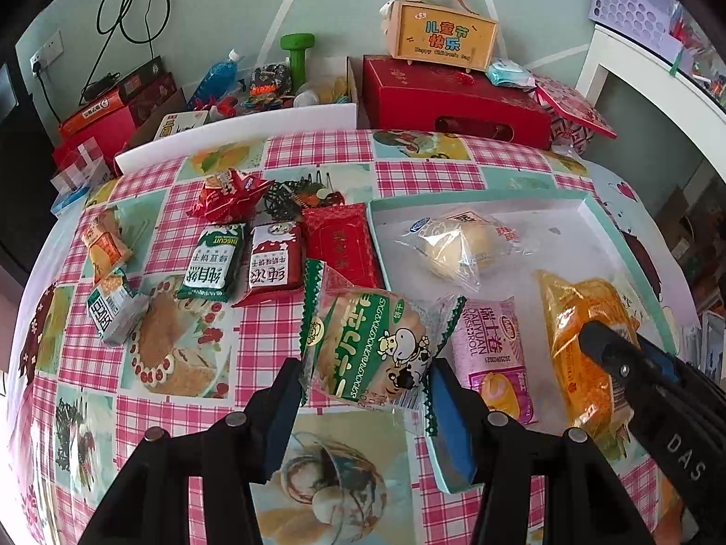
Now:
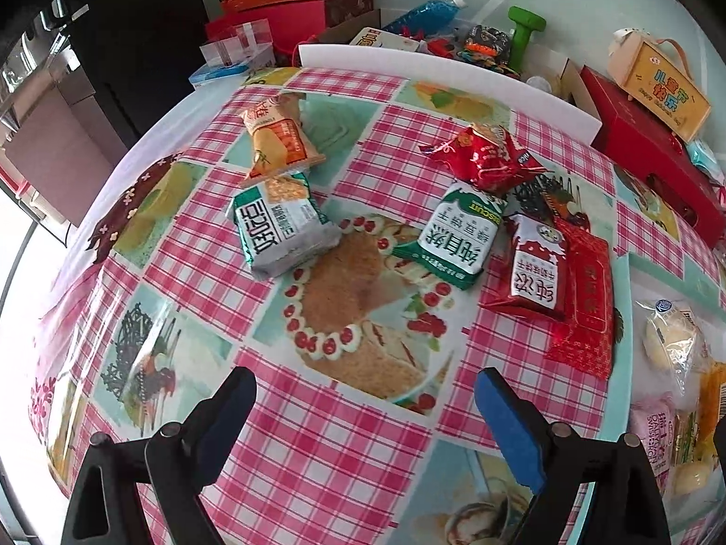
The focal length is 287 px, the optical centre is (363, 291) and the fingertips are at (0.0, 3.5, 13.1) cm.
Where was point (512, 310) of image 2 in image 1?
[259, 299]
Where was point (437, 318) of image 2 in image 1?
[215, 329]
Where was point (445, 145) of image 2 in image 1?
[197, 204]
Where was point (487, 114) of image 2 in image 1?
[245, 155]
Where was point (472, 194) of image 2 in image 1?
[214, 232]
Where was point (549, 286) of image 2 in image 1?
[280, 268]
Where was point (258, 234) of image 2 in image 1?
[102, 319]
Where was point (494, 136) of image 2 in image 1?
[218, 182]
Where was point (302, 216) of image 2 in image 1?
[120, 298]
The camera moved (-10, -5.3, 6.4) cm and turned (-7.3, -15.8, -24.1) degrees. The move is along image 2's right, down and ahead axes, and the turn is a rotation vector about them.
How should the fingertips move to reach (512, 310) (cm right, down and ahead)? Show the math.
Match in image 1: (259, 299)
Lens distortion: too large to triangulate
Depth ≈ 14.8 cm
Right of the camera ≈ 8.5 cm
Down from the camera ≈ 1.1 cm
Offset = (right, down, depth) - fingertips = (8.5, 1.1, 14.8) - (0.0, 3.5, 13.1) = (8.5, -2.4, 1.7) cm
Between the fingers? no
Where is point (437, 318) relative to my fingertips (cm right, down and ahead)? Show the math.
Match in image 1: (215, 329)
Lens distortion: too large to triangulate
Depth ≈ 16.8 cm
Right of the camera = (x - centre x) × depth / focal length = (437 - 363) × 16.8 / 287 = 4.3 cm
Down from the camera = (y - centre y) × depth / focal length = (318 - 291) × 16.8 / 287 = 1.6 cm
Offset = (right, down, depth) - fingertips = (4.3, 1.6, 16.8) - (0.0, 3.5, 13.1) = (4.3, -1.9, 3.7) cm
Between the fingers? no
